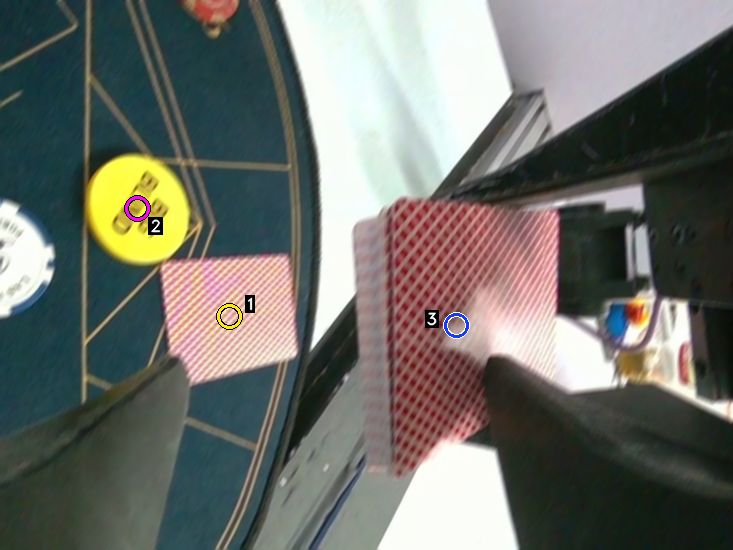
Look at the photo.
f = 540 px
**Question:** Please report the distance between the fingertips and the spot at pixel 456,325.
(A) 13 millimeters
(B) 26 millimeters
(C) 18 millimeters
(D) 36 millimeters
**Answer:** (D) 36 millimeters

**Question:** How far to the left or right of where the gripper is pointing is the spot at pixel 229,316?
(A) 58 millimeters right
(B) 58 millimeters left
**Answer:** (B) 58 millimeters left

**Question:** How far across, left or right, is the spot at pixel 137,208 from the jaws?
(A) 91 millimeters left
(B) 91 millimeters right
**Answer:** (A) 91 millimeters left

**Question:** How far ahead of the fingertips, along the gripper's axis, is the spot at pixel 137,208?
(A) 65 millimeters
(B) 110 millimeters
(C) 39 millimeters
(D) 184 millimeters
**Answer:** (B) 110 millimeters

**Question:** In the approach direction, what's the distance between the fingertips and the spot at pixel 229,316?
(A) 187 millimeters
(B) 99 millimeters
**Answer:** (B) 99 millimeters

